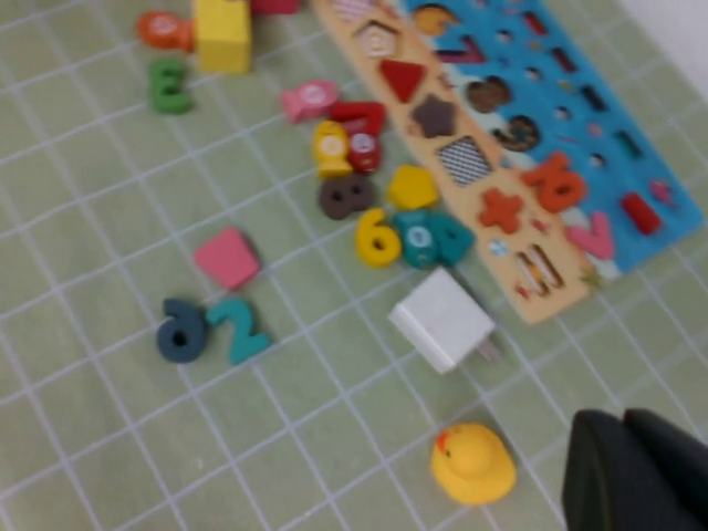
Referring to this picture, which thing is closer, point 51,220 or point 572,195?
point 51,220

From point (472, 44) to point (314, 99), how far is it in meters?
0.15

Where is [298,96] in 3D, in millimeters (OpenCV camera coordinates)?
(-33, -124, 467)

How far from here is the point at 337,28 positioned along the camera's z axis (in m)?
0.51

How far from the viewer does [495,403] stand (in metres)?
0.42

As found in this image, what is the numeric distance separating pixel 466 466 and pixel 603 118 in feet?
0.98

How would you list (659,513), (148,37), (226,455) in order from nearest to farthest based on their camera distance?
(659,513), (226,455), (148,37)

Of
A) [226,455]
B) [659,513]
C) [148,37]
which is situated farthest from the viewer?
[148,37]

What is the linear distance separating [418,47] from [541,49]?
0.10 metres

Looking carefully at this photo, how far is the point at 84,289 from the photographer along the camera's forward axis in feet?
1.34

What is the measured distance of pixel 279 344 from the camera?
41.7cm

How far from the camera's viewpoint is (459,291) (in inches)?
16.75

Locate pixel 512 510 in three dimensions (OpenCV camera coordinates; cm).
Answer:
(10.0, 14.2, 40.4)

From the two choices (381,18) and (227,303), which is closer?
(227,303)

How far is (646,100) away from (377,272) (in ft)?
0.90

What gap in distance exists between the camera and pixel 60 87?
17.72 inches

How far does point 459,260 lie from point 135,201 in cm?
21.7

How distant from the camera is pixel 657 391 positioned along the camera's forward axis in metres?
0.45

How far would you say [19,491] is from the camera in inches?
14.39

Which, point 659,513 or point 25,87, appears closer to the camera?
point 659,513

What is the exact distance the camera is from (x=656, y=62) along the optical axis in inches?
21.78

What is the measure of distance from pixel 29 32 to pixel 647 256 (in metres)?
0.46

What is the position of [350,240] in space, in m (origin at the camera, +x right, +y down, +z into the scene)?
(0.003, -0.022, 0.449)
